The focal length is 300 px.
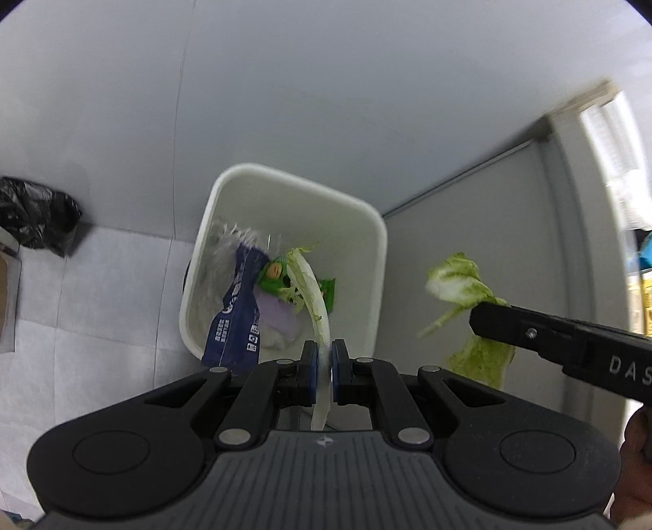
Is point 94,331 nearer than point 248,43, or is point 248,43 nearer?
point 248,43

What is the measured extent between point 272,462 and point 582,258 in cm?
27.1

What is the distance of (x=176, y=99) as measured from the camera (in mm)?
214

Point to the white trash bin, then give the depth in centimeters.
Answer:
(369, 212), 31.0 centimeters

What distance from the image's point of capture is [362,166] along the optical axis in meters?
0.326

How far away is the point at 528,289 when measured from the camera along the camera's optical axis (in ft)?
0.767

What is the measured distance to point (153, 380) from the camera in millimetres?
564

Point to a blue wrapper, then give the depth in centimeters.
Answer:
[238, 310], 26.2 centimeters

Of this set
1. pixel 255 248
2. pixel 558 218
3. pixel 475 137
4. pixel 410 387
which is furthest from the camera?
pixel 255 248

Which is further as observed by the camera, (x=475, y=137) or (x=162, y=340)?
(x=162, y=340)

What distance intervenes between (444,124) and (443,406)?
254 mm

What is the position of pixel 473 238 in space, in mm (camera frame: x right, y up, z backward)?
(163, 34, -303)

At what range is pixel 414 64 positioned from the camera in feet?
0.582

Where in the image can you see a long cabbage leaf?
[312,294]

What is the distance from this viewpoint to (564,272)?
0.658 ft

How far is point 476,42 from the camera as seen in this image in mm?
144

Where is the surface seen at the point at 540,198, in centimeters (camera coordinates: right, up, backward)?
(20.5, 6.8, -22.8)

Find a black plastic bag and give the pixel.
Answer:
(37, 216)

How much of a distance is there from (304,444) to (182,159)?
0.353 metres

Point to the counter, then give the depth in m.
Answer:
(579, 228), 0.189 m

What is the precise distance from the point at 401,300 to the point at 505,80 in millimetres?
300

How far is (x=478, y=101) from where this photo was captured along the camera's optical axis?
20.2 cm

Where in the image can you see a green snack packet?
[275, 279]
